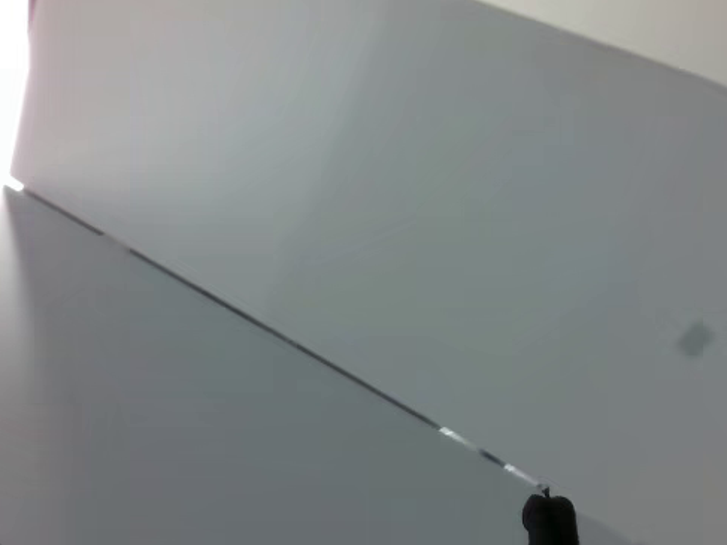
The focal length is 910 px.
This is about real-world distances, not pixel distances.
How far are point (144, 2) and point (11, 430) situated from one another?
0.44 metres

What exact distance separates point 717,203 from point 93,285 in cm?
57.0

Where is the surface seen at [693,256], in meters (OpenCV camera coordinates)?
(0.252, -0.012, 0.718)

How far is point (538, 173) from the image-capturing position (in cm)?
75.7

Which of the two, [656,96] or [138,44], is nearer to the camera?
[656,96]

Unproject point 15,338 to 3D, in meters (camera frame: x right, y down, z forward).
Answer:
(-0.308, 0.058, 0.793)

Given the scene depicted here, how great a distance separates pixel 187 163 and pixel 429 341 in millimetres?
305

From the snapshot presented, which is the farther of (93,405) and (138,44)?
(138,44)

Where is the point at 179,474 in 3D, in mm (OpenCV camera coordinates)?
(-143, 157, 700)

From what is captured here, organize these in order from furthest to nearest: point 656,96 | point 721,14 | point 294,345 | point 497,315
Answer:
point 721,14, point 294,345, point 497,315, point 656,96

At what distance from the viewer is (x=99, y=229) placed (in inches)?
38.78

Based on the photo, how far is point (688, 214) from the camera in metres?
0.71

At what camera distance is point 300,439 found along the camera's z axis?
0.77m

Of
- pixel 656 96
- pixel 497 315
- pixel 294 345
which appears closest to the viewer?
pixel 656 96

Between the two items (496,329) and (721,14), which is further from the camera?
(721,14)

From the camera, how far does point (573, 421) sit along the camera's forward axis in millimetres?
788

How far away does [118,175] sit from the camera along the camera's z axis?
3.140 feet

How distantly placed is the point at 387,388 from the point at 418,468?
0.336ft

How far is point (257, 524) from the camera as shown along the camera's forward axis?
676 millimetres

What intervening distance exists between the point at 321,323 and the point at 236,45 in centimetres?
27.6

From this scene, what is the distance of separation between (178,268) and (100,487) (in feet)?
1.07

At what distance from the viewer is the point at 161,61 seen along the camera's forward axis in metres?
0.90

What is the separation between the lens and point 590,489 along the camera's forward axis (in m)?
0.79
